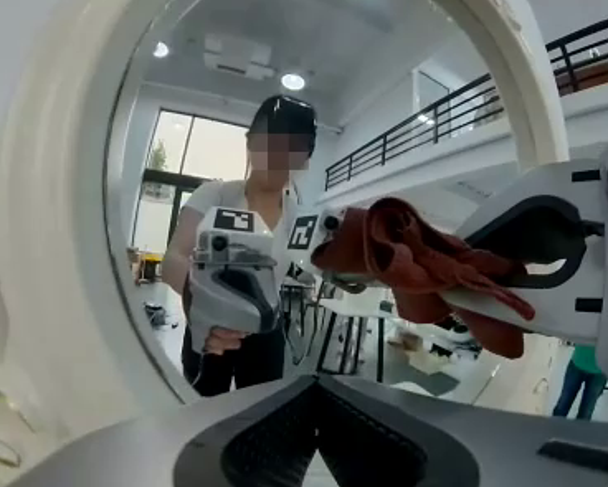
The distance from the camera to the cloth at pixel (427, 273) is 5in.
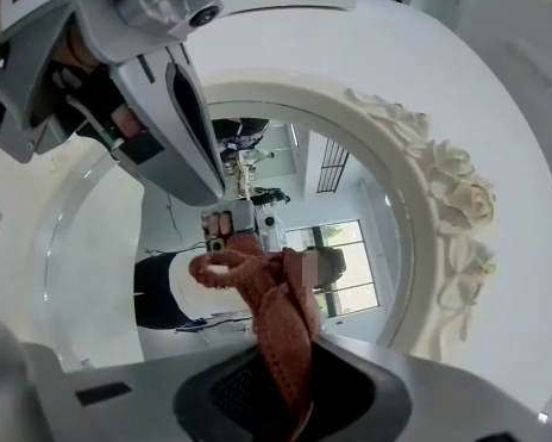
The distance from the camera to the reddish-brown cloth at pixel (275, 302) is 4in.
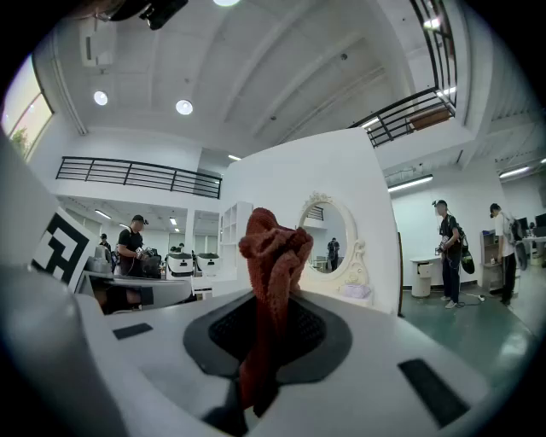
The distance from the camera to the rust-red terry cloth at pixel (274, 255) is 4in.
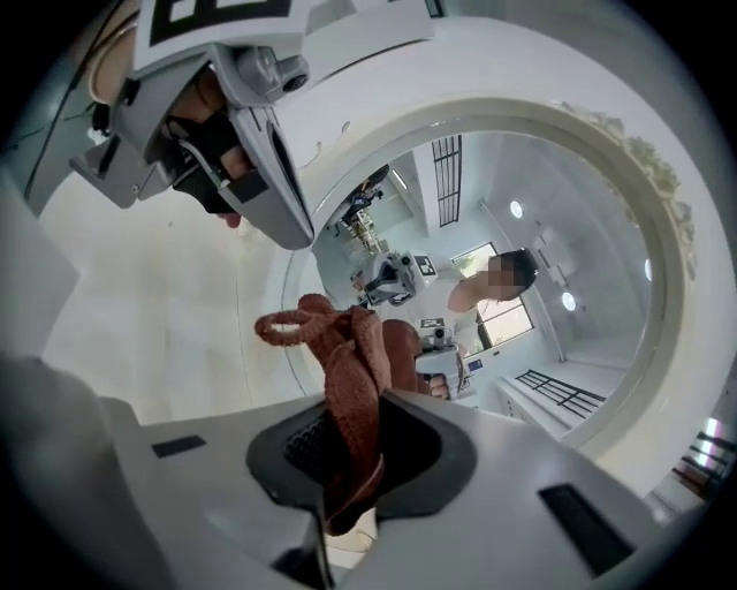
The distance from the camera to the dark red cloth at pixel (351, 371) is 3in.
